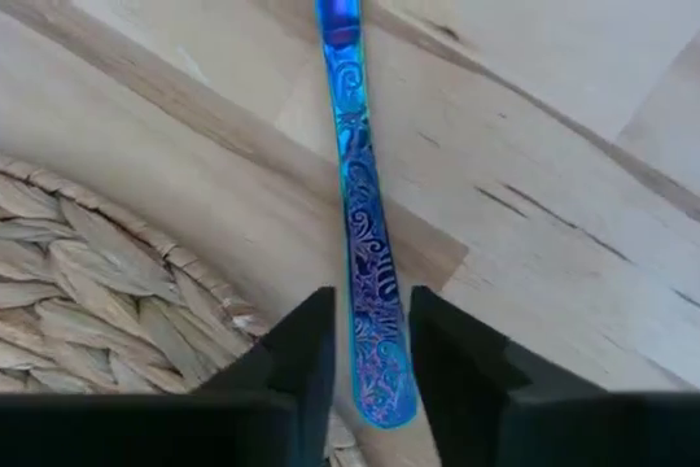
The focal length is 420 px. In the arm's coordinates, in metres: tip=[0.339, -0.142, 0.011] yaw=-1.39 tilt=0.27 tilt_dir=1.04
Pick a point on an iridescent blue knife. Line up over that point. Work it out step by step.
Iridescent blue knife: at (380, 357)
Going straight down, the gripper lands at: (381, 289)
Offset right in the image ~ 0.000 m
Offset up in the image ~ -0.020 m
Image right, in the arm's axes = (cos(yaw), sin(yaw)) = (cos(-1.39), sin(-1.39)) = (0.180, -0.984)
Image up, in the arm's axes = (-sin(yaw), cos(yaw)) = (0.984, 0.180)
Move = offset right * image right + offset up * image up = 0.000 * (0.180, -0.984) + (-0.020) * (0.984, 0.180) = (-0.020, -0.004) m
Goal = tip + move = (0.339, -0.142) + (-0.020, -0.004) = (0.319, -0.146) m
Length of the move = sqrt((-0.020)**2 + (-0.004)**2) = 0.02040 m
Lined up before moving (within 0.02 m)? 0.02040 >= 0.02, so no
